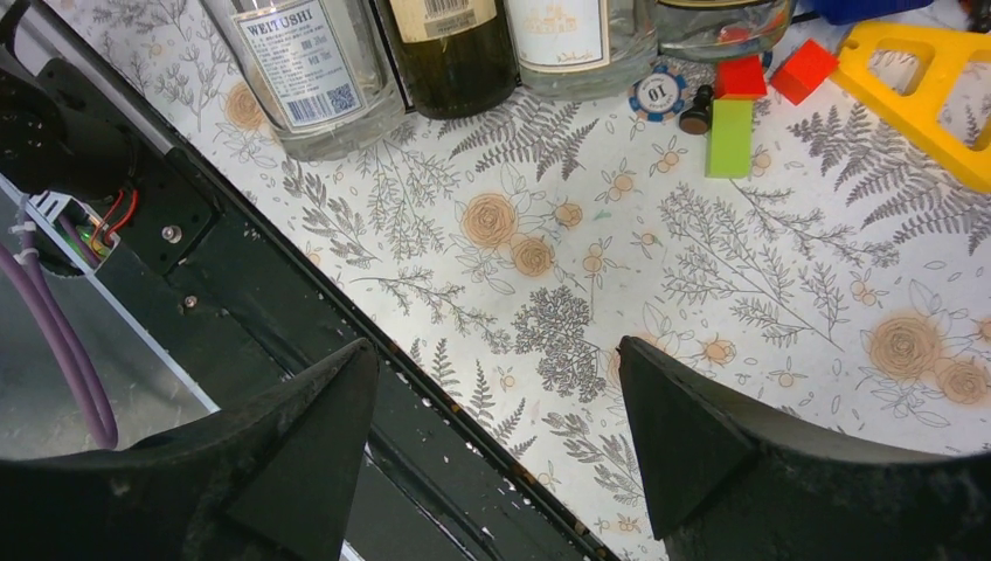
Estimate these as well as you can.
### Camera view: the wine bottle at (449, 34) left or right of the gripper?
left

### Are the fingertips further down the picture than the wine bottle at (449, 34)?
yes

